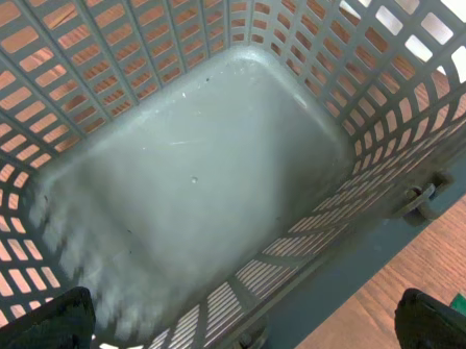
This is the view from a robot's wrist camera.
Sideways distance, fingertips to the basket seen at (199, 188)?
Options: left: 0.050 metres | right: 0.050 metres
left: 0.050 metres

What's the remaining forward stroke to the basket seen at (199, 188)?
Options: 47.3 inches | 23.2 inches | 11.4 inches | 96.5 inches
11.4 inches

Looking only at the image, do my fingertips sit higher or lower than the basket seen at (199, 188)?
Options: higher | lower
lower

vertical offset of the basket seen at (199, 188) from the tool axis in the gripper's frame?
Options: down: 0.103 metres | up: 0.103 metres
down: 0.103 metres

